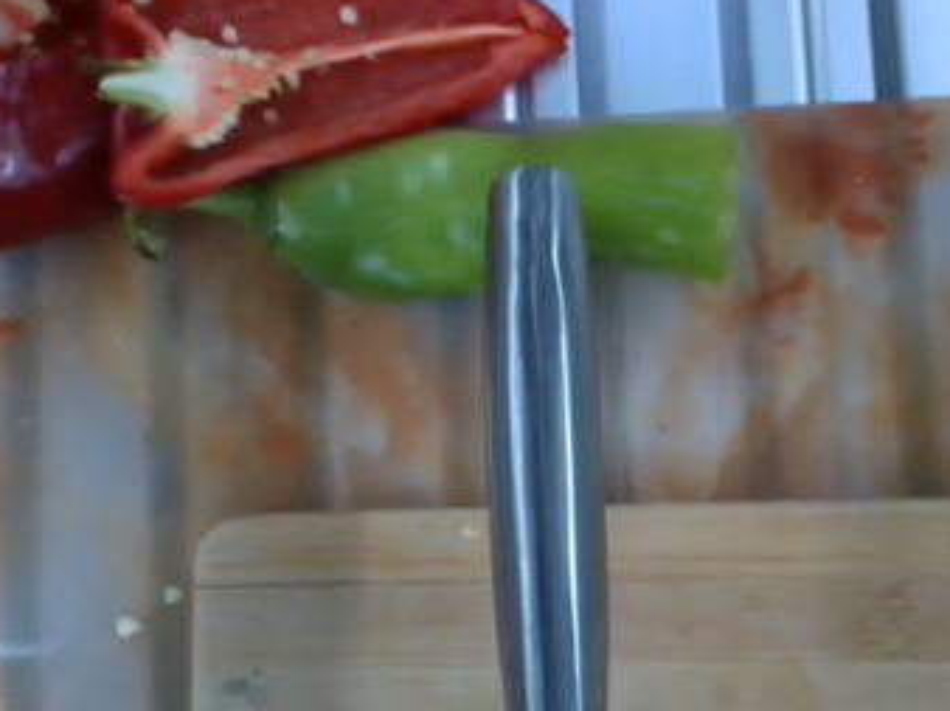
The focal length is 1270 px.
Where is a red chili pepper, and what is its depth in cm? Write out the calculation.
Position in the image: (299, 68)
Endpoints: (102, 89), (501, 89)
Size in pixels = 501 - 102 = 399 px
Physical size ≈ 10.2 cm
Distance from the camera = focal length * physical size / size in pixels = 1270 * 10.2 / 399 = 32.5 cm
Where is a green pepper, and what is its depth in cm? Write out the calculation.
Position in the image: (369, 214)
Endpoints: (460, 129), (470, 289)
Size in pixels = sqrt((470 - 460)^2 + (289 - 129)^2) = 160 px
Physical size ≈ 4.2 cm
Distance from the camera = focal length * physical size / size in pixels = 1270 * 4.2 / 160 = 33.3 cm
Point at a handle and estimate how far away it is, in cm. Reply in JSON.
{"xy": [549, 577], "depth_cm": 15.4}
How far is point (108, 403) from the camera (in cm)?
35.0
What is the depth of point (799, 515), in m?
0.316
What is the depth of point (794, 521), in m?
0.316
